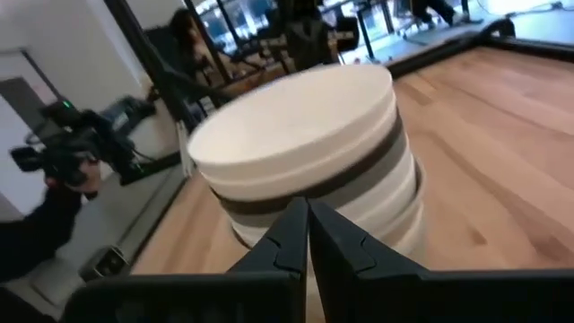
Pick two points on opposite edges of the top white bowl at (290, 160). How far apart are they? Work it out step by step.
True size ≈ 13.0 cm
Edges: (202, 173), (392, 89)
Apparent size = √((392 - 202)² + (173 - 89)²) = 208 px
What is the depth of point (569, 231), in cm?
22.9
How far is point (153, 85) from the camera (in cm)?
73.0
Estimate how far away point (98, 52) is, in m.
3.450
